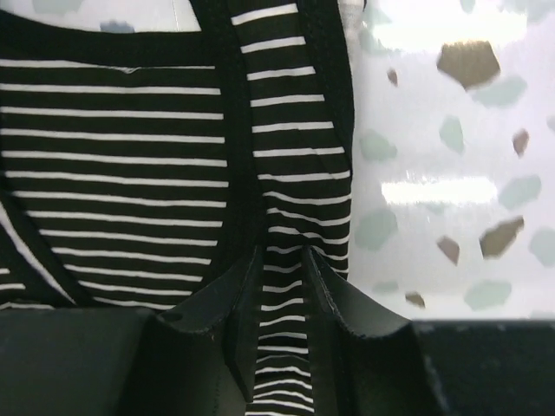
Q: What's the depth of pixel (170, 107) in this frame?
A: Roughly 13.3 cm from the viewpoint.
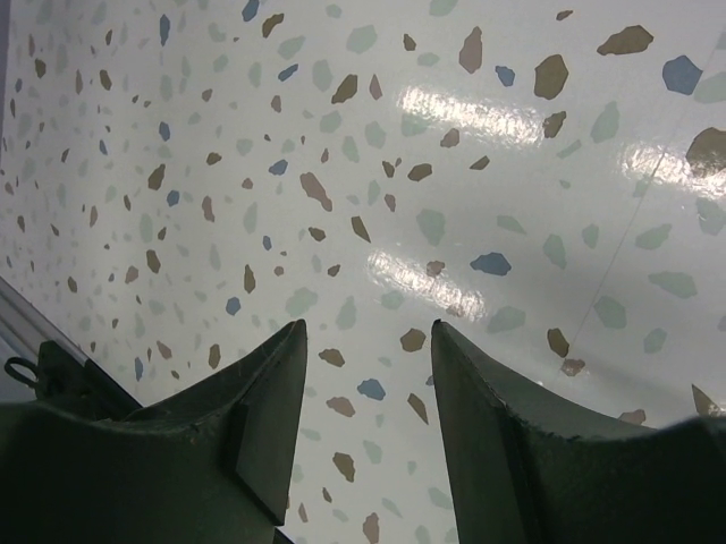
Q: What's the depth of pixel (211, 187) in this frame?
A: Roughly 31.7 cm from the viewpoint.
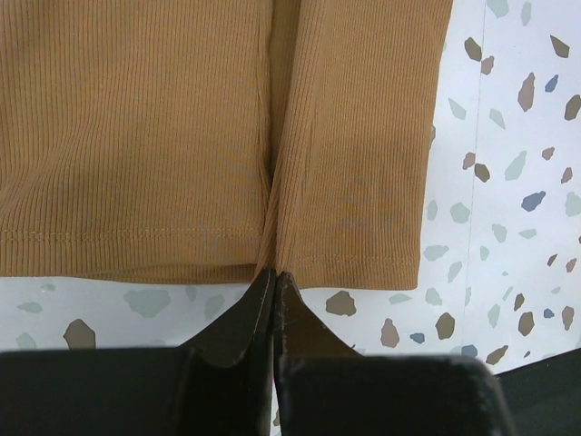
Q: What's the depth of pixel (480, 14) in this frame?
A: Roughly 18.2 cm from the viewpoint.
